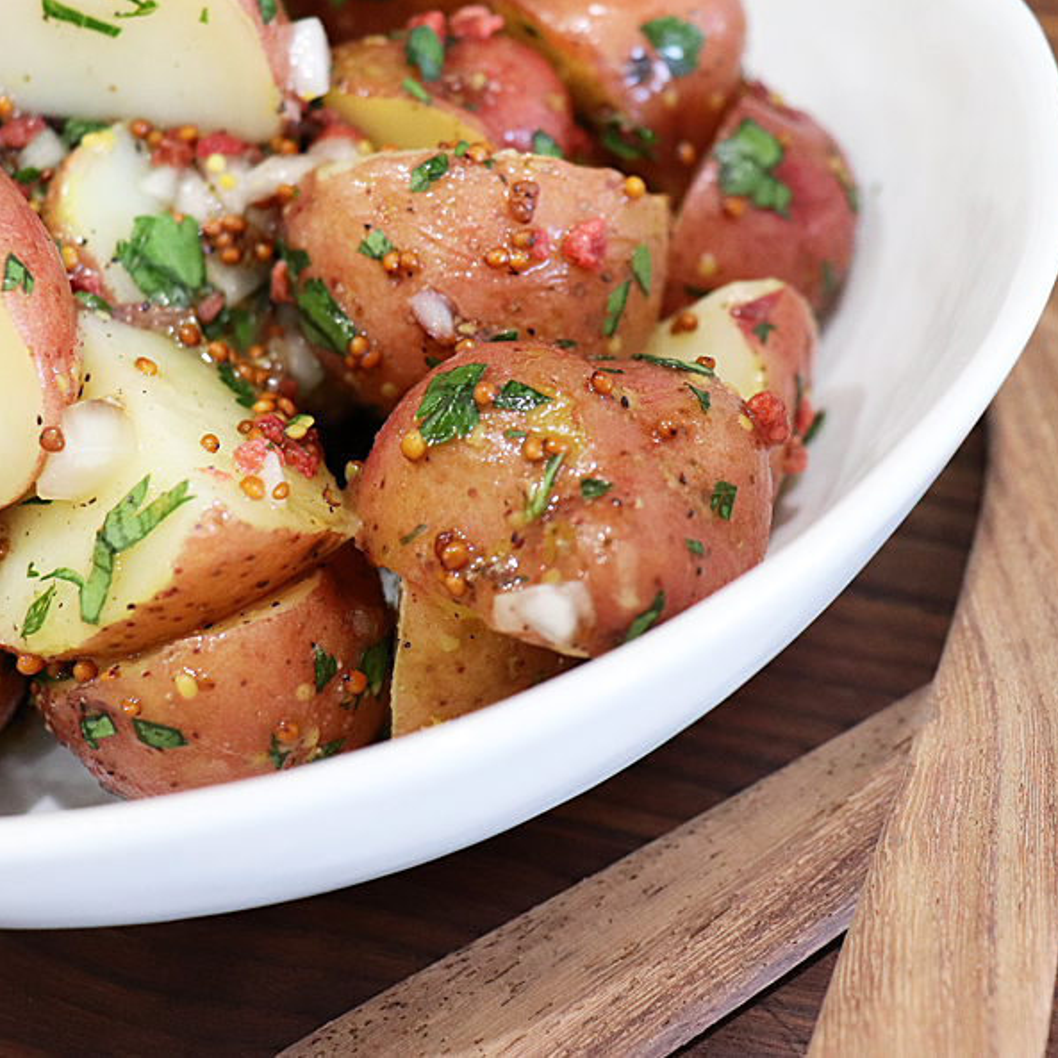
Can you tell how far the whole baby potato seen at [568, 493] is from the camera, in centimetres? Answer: approximately 21.7 cm
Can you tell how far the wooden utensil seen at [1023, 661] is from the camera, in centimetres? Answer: approximately 25.3 cm
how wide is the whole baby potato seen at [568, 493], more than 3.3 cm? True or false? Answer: true
